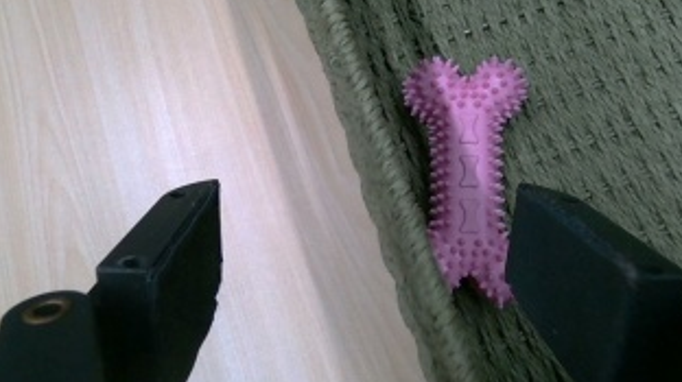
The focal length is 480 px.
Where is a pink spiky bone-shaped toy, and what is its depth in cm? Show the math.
Pixel: (466, 177)
Endpoints: (464, 75), (464, 278)
Apparent size = 278 - 75 = 203 px
Actual size: about 9.5 cm
Depth = focal length * actual size / apparent size = 480 * 9.5 / 203 = 22.5 cm
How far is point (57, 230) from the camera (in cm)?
27.4
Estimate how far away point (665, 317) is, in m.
0.066
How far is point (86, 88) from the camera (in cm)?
29.0
